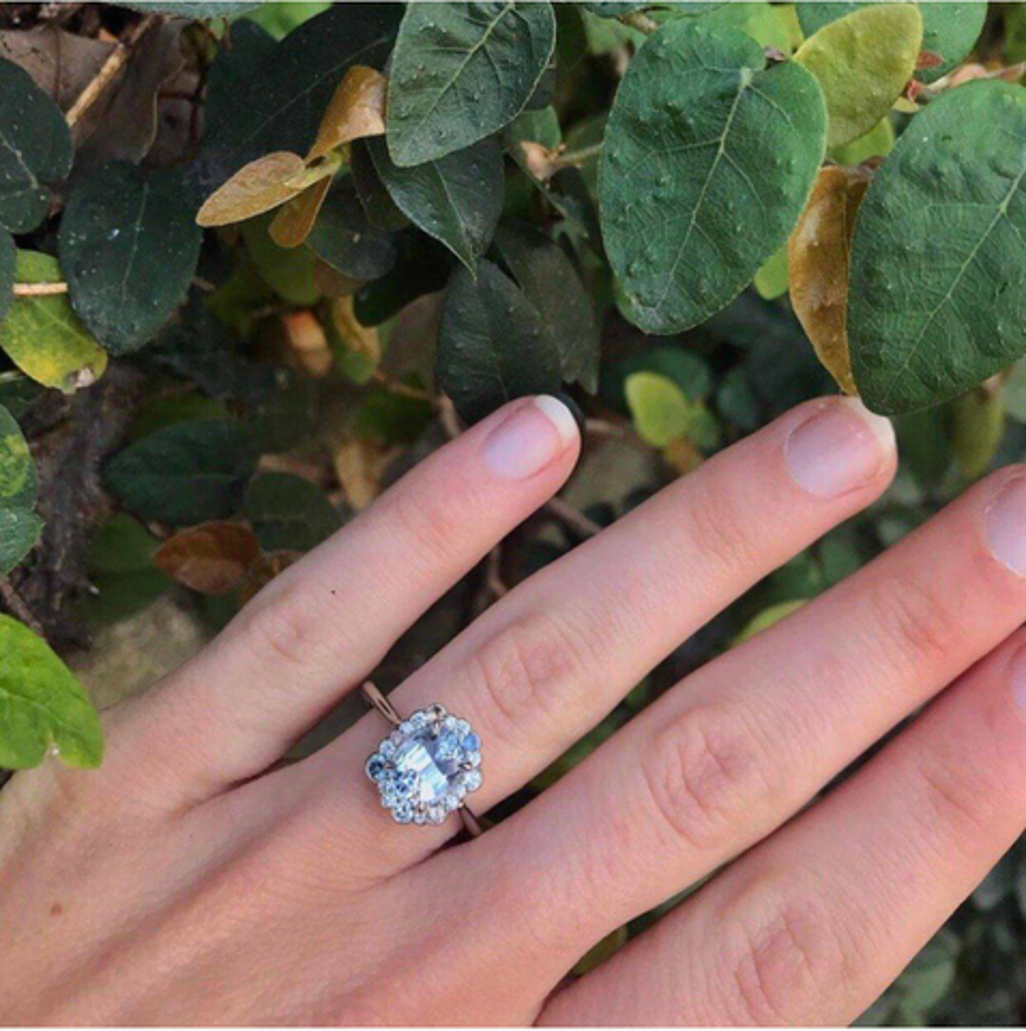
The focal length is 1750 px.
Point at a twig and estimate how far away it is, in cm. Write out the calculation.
Pixel: (108, 71)
Edges: (69, 125), (151, 16)
Size in the image = √((151 − 69)² + (125 − 16)²) = 136 px
Physical size ≈ 1.7 cm
Distance = focal length × physical size / size in the image = 1750 × 1.7 / 136 = 21.9 cm
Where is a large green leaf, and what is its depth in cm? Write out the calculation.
Pixel: (705, 170)
Edges: (660, 331), (741, 33)
Size in the image = √((741 − 660)² + (331 − 33)²) = 309 px
Physical size ≈ 3.2 cm
Distance = focal length × physical size / size in the image = 1750 × 3.2 / 309 = 18.1 cm
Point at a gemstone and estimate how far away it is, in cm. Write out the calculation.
Pixel: (426, 765)
Edges: (391, 810), (462, 720)
Size in the image = √((462 − 391)² + (810 − 720)²) = 115 px
Physical size ≈ 1.5 cm
Distance = focal length × physical size / size in the image = 1750 × 1.5 / 115 = 22.8 cm
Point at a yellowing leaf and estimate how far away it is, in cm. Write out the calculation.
Pixel: (827, 267)
Edges: (829, 168), (842, 389)
Size in the image = √((842 − 829)² + (389 − 168)²) = 221 px
Physical size ≈ 2.4 cm
Distance = focal length × physical size / size in the image = 1750 × 2.4 / 221 = 19.0 cm
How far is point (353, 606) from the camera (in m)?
0.23
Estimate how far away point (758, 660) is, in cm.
23.5
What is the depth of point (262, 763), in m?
0.24
